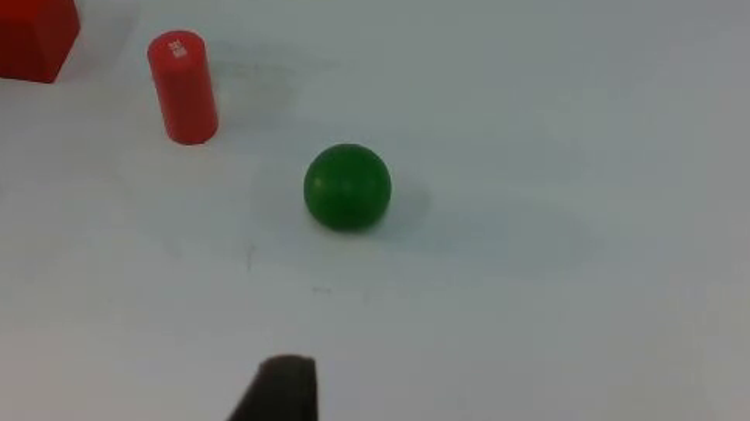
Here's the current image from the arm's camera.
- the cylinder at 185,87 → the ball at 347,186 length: 10.0 cm
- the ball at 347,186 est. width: 4.2 cm
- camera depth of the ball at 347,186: 45.1 cm
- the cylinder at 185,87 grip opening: 2.8 cm
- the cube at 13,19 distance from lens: 50.4 cm
